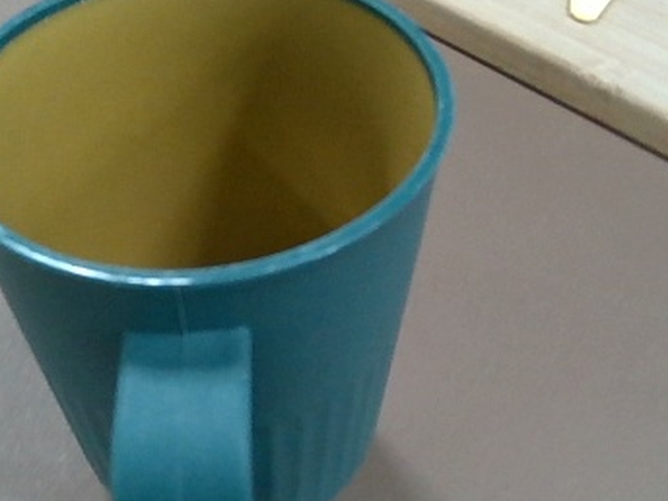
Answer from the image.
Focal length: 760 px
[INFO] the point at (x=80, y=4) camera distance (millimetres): 140
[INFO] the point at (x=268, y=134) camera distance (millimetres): 161
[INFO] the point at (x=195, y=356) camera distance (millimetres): 96
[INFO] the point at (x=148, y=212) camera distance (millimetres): 172
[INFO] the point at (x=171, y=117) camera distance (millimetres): 160
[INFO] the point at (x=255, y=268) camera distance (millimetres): 96
